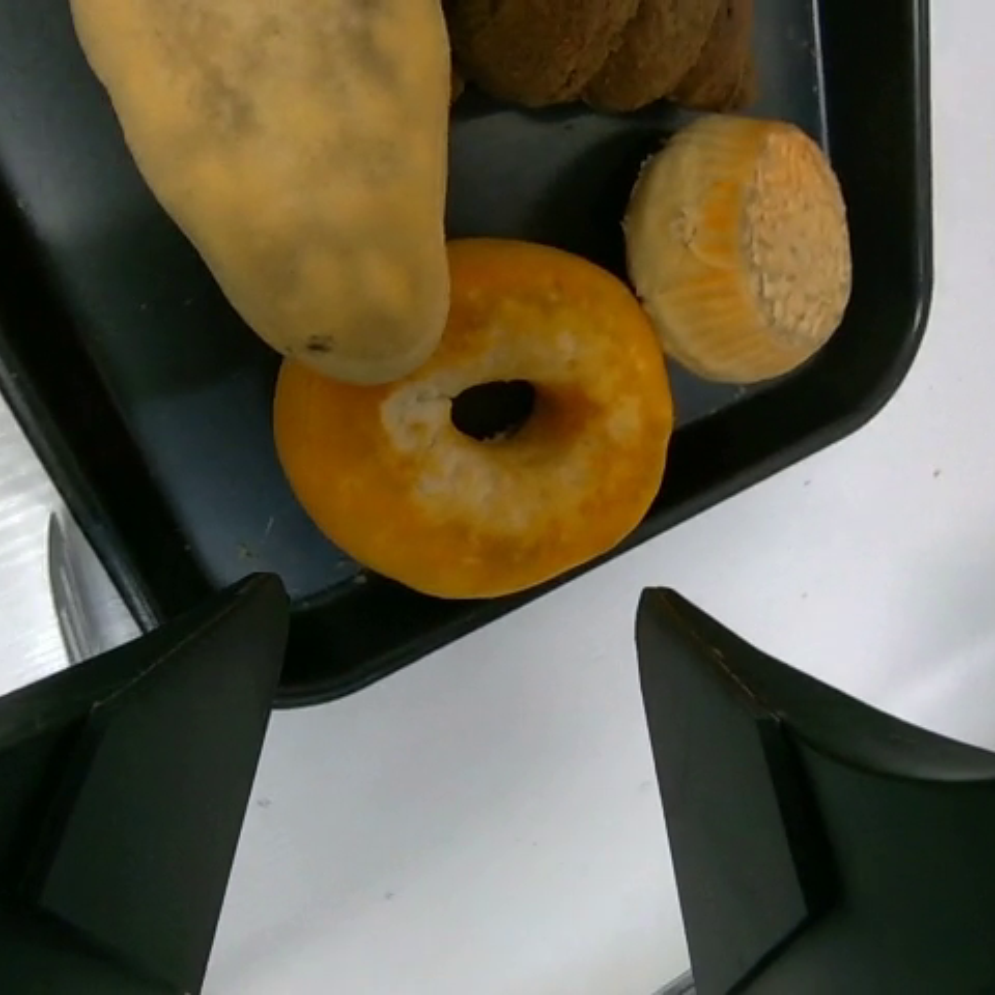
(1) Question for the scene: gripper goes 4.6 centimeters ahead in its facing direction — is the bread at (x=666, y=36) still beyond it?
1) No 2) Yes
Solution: 2) Yes
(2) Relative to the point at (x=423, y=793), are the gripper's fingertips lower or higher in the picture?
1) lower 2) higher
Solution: 2) higher
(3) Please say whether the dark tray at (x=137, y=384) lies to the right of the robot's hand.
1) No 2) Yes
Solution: 1) No
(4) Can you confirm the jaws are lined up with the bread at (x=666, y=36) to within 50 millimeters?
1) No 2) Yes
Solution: 1) No
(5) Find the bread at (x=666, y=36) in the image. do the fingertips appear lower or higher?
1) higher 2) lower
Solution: 2) lower
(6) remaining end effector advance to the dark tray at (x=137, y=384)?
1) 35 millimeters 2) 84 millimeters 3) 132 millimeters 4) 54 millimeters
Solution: 4) 54 millimeters
